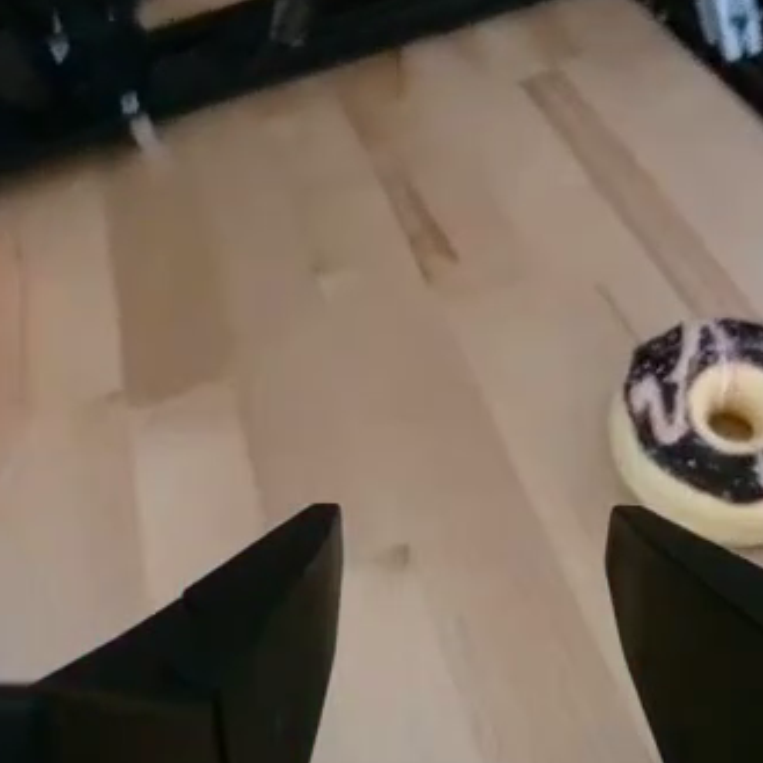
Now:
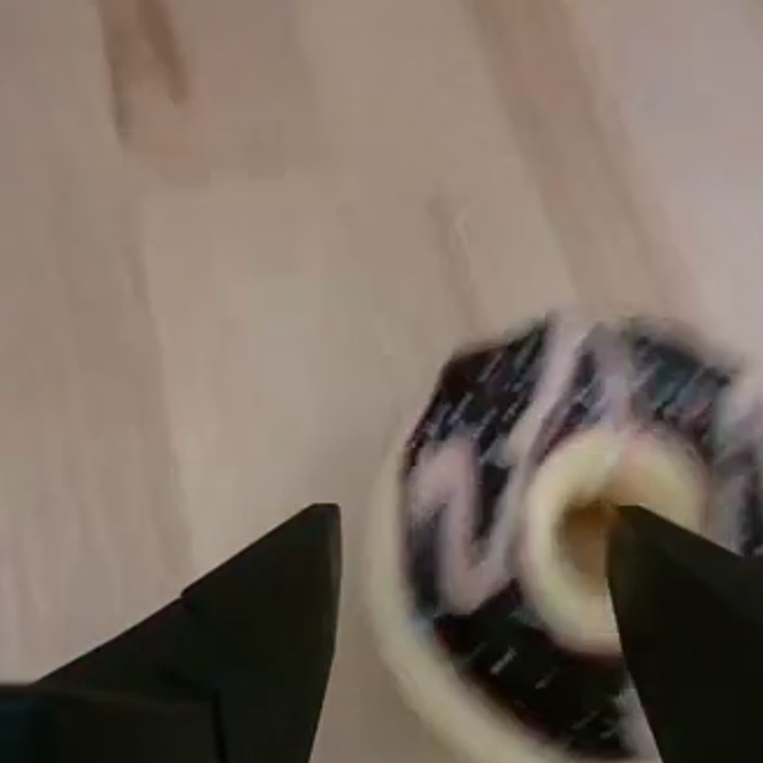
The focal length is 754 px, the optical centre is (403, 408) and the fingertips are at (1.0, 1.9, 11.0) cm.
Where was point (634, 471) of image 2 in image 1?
[742, 379]
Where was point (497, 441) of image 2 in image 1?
[668, 373]
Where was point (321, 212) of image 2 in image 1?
[539, 299]
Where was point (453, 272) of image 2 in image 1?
[618, 316]
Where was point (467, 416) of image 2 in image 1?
[650, 367]
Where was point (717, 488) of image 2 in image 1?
out of view
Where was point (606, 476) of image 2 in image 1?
[728, 383]
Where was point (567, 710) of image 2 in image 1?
[728, 476]
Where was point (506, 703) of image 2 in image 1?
[698, 479]
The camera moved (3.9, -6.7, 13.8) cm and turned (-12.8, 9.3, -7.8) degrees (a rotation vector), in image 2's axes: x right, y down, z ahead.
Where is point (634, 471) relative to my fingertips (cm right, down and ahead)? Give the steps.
Match in image 1: (742, 379)
Lens distortion: small
Without the rotation = (742, 379) rotated by (12.8, -9.3, 7.8) degrees = (623, 250)
Shift in y = 250 − 471 = -221 px
Pixels from centre = 250 − 408 = -158 px
Depth = (focal length × move down − pixels from centre × move ahead) ÷ shift = (754 × (-6.7) − (-158) × 13.8) ÷ (-221) = (-5051.8 − (-2180.4)) ÷ (-221) = -2871.4 ÷ (-221) = 13.0 cm
Right of the camera = (x − centre x) × depth ÷ focal length = (634 − 403) × 13.0 ÷ 754 = 4.0 cm
Down from the camera = (y − centre y) × depth ÷ focal length = (471 − 408) × 13.0 ÷ 754 = 1.1 cm
Offset = (right, down, depth) − fingertips = (4.0, 1.1, 13.0) − (1.0, 1.9, 11.0) = (3.0, -0.8, 2.0) cm
Between the fingers? no
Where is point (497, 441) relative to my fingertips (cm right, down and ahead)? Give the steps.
Match in image 1: (668, 373)
Lens distortion: small
Without the rotation = (668, 373) rotated by (12.8, -9.3, 7.8) degrees = (556, 233)
Shift in y = 233 − 441 = -208 px
Pixels from centre = 233 − 408 = -175 px
Depth = (focal length × move down − pixels from centre × move ahead) ÷ shift = (754 × (-6.7) − (-175) × 13.8) ÷ (-208) = (-5051.8 − (-2415)) ÷ (-208) = -2636.8 ÷ (-208) = 12.7 cm
Right of the camera = (x − centre x) × depth ÷ focal length = (497 − 403) × 12.7 ÷ 754 = 1.6 cm
Down from the camera = (y − centre y) × depth ÷ focal length = (441 − 408) × 12.7 ÷ 754 = 0.6 cm
Offset = (right, down, depth) − fingertips = (1.6, 0.6, 12.7) − (1.0, 1.9, 11.0) = (0.6, -1.3, 1.7) cm
Between the fingers? no
